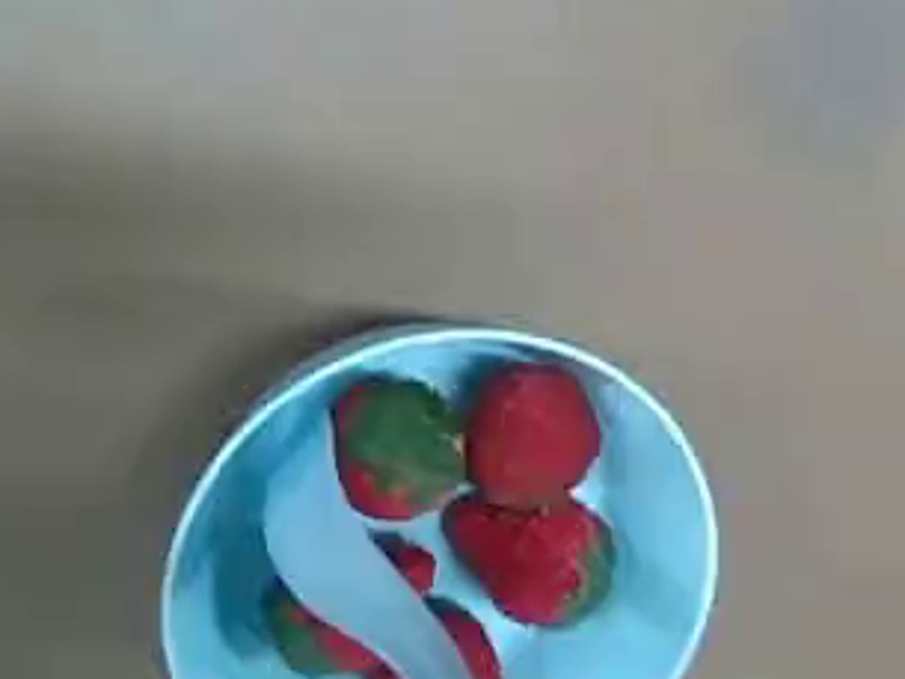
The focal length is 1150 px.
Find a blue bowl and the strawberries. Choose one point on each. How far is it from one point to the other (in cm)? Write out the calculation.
Blue bowl: at (657, 603), depth ≈ 27.1 cm
Strawberries: at (526, 437), depth ≈ 24.9 cm
Difference across the image ≈ 5.0 cm
Depth difference = 27.1 − 24.9 = 2.2 cm
Total distance = √(difference across the image² + depth difference²) = √(5.0² + 2.2²) = 5.5 cm
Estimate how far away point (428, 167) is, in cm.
25.9
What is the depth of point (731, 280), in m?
0.293
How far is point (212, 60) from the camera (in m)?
0.237
